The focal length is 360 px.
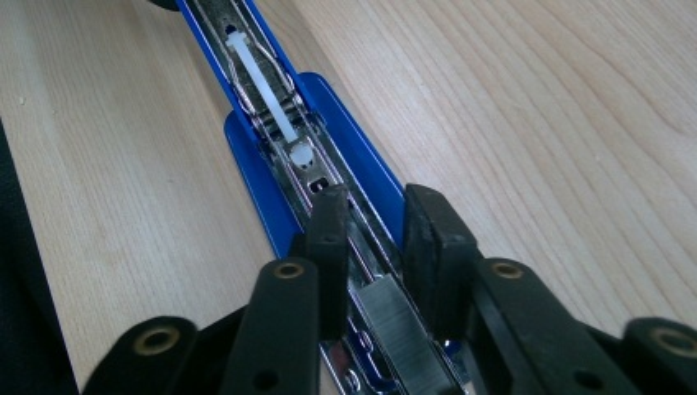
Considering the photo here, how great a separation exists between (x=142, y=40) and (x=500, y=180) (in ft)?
0.592

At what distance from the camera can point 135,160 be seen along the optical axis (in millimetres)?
159

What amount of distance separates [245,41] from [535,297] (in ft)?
0.403

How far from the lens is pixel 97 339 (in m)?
0.141

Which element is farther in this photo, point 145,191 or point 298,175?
point 145,191

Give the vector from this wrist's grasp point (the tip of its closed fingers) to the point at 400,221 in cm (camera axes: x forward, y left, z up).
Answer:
(1.7, -1.0, -0.2)

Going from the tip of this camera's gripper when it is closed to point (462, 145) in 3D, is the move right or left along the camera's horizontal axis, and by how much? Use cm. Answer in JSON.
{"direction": "right", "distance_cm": 3.9}

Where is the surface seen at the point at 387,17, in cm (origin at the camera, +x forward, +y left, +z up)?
(16.6, -1.8, 8.4)

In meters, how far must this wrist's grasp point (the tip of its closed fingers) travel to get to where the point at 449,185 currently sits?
0.047

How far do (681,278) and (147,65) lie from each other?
24.0cm

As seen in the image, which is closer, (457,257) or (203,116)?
(457,257)

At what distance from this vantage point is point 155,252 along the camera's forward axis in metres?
0.148

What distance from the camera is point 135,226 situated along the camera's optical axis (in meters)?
0.151

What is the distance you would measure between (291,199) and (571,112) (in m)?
0.120

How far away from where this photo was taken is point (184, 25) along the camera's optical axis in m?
0.176

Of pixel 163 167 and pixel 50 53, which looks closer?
pixel 163 167

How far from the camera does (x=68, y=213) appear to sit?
0.156 meters

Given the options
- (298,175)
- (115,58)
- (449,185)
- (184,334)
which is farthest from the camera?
(115,58)

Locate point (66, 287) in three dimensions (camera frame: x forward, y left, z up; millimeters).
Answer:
(147, 117, -37)

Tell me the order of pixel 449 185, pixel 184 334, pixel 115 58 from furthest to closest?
1. pixel 115 58
2. pixel 449 185
3. pixel 184 334

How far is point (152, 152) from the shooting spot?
159 mm

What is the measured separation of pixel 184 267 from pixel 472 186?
121 mm

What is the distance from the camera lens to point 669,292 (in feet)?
0.419

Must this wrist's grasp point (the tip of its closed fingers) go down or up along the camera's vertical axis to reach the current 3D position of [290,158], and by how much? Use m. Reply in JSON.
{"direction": "up", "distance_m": 0.020}

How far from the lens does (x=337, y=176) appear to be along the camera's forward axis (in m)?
0.127

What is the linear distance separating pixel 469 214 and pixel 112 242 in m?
0.148

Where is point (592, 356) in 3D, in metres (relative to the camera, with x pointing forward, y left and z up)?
(0.050, -0.034, -0.022)
